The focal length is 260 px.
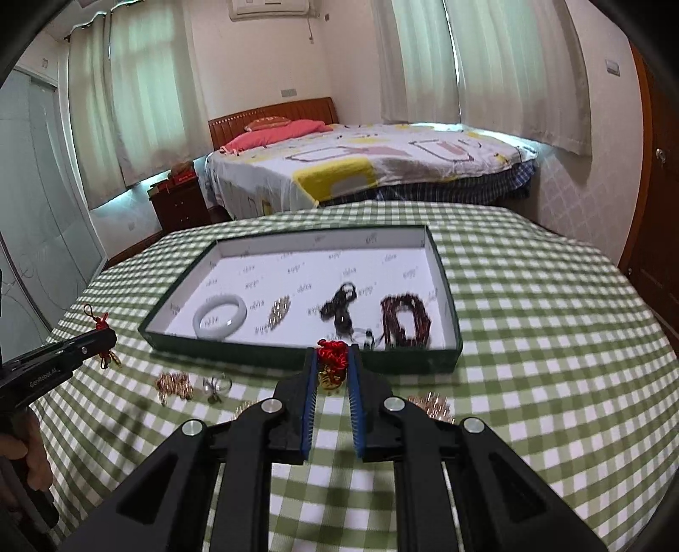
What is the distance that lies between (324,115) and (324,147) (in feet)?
6.786

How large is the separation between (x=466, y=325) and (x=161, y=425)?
1.002 ft

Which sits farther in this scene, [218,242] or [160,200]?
[160,200]

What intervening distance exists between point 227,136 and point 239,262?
2317 millimetres

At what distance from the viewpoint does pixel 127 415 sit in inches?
7.29

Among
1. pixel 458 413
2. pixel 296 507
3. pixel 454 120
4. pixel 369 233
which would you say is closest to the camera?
pixel 296 507

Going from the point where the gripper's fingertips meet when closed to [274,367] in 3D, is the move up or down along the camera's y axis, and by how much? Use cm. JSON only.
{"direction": "down", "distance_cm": 3.1}

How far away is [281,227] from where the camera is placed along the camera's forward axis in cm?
45.8

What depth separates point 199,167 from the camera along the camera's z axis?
198.7cm

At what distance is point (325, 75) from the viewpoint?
7.108ft

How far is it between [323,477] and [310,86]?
3129mm

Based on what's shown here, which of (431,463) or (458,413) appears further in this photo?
(458,413)

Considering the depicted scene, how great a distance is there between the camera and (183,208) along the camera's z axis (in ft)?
6.124

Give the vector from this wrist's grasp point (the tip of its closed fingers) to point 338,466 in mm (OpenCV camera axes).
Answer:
(4, 82, 19)

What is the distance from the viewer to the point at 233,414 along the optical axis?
0.189m

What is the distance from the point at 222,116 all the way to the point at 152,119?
68.9 centimetres

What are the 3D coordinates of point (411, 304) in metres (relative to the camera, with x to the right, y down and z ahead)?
(0.080, 0.012, 0.250)

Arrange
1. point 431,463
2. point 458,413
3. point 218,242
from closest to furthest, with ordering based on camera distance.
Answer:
1. point 431,463
2. point 458,413
3. point 218,242

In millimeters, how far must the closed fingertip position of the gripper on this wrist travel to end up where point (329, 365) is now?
13

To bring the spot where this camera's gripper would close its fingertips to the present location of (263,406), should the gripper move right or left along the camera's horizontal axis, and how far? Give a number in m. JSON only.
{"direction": "left", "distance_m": 0.022}

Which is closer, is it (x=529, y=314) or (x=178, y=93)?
(x=529, y=314)

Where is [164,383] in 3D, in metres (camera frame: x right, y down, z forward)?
(-0.169, 0.093, 0.213)

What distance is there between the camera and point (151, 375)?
22.8 centimetres

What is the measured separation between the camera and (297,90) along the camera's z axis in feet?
7.069

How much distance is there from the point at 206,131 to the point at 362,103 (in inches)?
58.97

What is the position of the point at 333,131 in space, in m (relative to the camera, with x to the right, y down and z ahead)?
(0.021, -1.377, 1.931)

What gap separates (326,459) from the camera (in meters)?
0.153
